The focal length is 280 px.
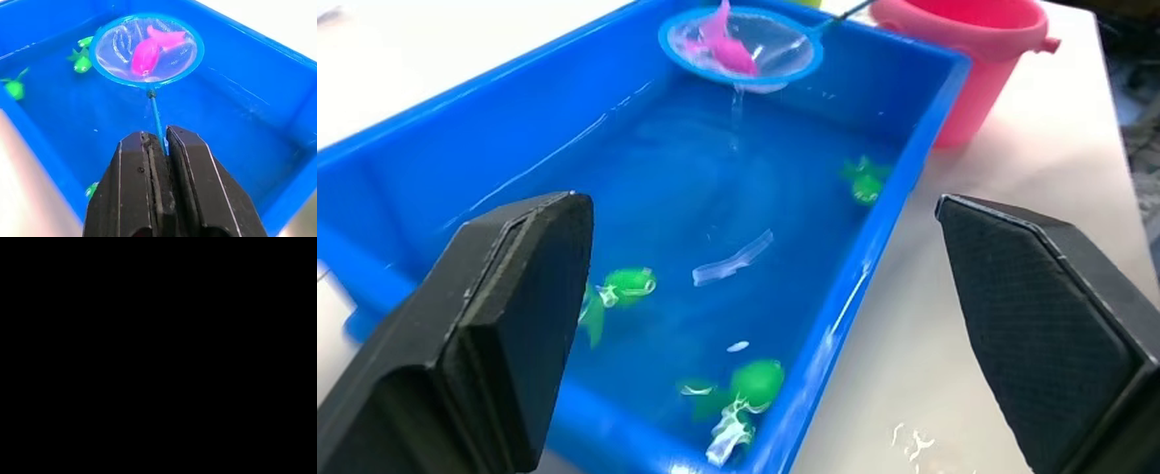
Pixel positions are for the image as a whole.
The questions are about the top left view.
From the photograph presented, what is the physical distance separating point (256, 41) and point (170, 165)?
18.6 centimetres

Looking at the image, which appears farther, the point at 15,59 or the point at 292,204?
the point at 15,59

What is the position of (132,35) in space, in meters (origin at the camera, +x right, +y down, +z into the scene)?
(-0.018, -0.056, 0.186)

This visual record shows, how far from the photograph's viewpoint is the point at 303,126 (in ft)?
0.759

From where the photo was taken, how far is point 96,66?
0.588ft

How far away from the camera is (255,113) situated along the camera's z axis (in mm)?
255

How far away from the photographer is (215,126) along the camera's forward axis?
246mm

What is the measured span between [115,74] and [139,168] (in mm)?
117

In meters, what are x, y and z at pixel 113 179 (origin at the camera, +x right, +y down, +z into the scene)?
(-0.011, 0.015, 0.065)

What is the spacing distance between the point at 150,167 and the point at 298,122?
0.658 feet

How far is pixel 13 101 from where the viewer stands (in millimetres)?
188

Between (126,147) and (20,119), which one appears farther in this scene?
(20,119)

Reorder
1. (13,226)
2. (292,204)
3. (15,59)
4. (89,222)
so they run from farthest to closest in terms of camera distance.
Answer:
(15,59), (13,226), (292,204), (89,222)

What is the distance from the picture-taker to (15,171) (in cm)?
23.6

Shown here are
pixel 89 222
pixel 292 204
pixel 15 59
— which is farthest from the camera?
pixel 15 59

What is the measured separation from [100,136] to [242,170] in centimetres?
11.9

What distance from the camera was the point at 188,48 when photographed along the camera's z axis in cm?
18.3

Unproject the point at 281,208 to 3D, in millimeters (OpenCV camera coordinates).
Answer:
(63, 46, 147)

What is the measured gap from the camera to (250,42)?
0.233 meters

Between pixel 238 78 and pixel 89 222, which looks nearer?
pixel 89 222

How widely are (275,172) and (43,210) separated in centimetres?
18.5

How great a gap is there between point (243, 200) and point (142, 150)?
28 mm

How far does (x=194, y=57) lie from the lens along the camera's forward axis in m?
0.178
